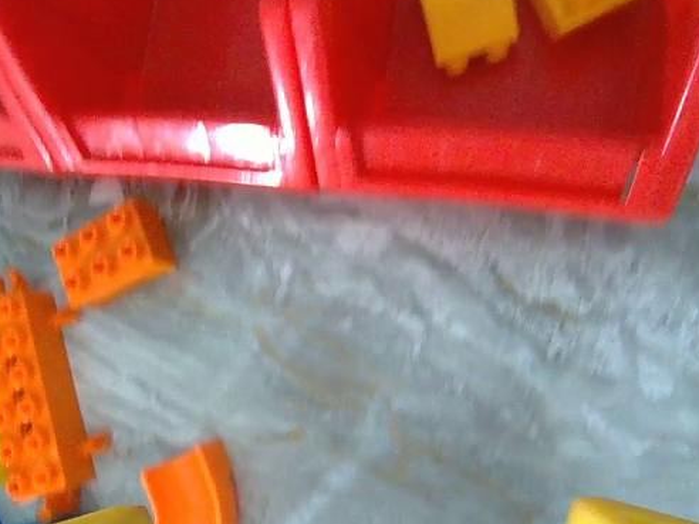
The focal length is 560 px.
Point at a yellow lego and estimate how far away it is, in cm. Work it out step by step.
Position in the image: (470, 13)
Endpoints: (428, 28), (515, 16)
Size in the image = √((515 - 428)² + (28 - 16)²) = 88 px
Physical size ≈ 3.2 cm
Depth = focal length · physical size / size in the image = 560 · 3.2 / 88 = 20.4 cm
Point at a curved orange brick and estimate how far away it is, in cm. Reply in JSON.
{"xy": [189, 489], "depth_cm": 23.8}
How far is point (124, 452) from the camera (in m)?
0.26
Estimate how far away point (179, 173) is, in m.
0.23
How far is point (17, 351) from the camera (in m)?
0.26
